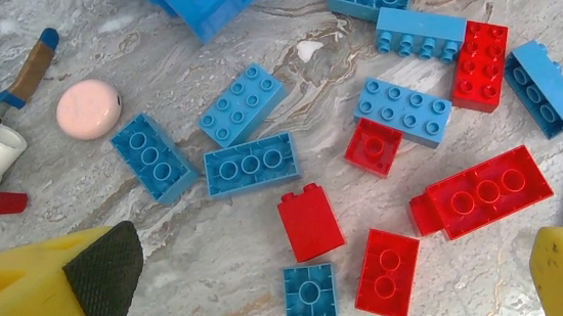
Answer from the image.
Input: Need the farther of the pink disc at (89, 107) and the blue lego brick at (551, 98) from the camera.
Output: the pink disc
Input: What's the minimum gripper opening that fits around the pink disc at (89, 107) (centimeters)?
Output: roughly 4.7 centimetres
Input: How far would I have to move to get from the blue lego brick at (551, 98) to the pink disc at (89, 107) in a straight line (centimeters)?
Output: roughly 33.8 centimetres
